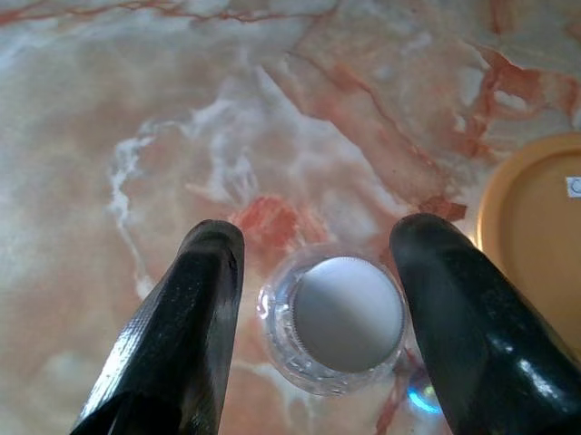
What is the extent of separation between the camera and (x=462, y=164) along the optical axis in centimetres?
25.3

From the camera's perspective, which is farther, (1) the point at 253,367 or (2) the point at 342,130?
(2) the point at 342,130

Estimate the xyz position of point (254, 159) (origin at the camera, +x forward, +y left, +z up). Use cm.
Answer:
(25.1, 2.6, 3.9)

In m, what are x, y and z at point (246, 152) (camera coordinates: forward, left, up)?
(0.253, 0.032, 0.044)

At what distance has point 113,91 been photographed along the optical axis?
0.869 feet

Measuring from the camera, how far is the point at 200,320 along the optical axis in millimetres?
62

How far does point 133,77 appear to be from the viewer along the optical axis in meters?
0.27

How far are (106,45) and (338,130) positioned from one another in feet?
0.62

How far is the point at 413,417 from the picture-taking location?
20.9 cm

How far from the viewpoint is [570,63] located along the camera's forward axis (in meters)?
0.28

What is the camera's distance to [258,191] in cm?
24.5

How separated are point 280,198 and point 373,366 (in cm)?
16.6

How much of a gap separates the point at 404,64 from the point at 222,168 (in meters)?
0.16

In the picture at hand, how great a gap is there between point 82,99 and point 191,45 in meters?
0.09

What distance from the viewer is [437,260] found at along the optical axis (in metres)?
0.08

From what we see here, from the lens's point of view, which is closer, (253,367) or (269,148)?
(253,367)

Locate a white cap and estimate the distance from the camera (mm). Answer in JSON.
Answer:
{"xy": [348, 313], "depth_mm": 91}

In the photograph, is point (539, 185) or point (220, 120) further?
point (220, 120)
